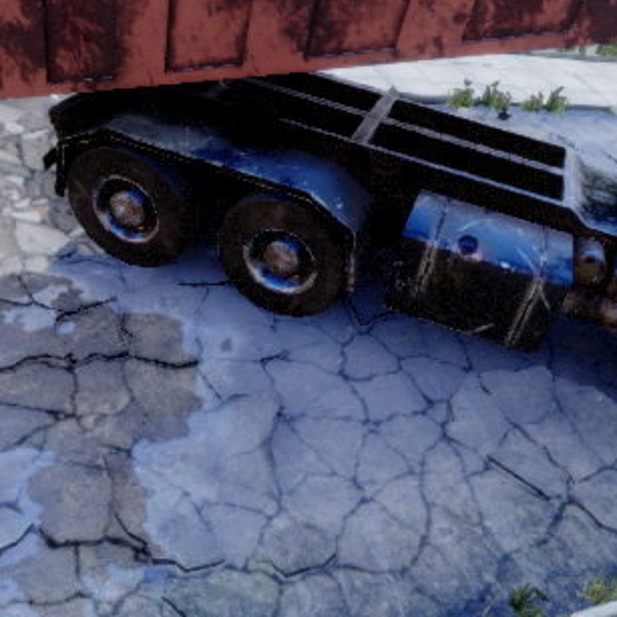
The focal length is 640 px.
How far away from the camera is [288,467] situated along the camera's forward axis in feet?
16.5

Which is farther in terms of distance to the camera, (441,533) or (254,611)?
(441,533)

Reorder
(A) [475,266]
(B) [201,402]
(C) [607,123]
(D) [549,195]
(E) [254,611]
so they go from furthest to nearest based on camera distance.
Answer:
(C) [607,123], (D) [549,195], (B) [201,402], (A) [475,266], (E) [254,611]

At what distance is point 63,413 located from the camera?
513cm

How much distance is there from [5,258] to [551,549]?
5567 mm

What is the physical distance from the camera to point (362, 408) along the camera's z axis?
18.4 feet

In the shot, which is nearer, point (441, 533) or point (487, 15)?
point (487, 15)

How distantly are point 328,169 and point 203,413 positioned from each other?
2388 millimetres

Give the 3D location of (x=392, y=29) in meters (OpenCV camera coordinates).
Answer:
(0.58, -1.87, 4.35)

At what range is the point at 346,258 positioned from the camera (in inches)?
223

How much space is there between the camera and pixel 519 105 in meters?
12.1

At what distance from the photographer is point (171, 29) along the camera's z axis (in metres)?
4.88

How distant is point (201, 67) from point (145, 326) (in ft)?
7.66

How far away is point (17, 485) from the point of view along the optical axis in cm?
459

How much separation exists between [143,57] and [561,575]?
502 cm

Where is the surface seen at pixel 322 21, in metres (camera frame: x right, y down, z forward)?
(0.11, -1.97, 4.48)

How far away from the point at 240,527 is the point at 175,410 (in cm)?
119

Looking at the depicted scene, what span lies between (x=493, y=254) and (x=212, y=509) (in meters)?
2.90

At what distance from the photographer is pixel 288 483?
193 inches

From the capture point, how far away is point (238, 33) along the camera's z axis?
473 centimetres

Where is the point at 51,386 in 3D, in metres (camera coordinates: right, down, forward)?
(-2.08, 0.64, 5.32)

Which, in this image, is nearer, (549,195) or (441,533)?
(441,533)

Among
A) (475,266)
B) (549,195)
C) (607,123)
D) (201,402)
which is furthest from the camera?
(607,123)
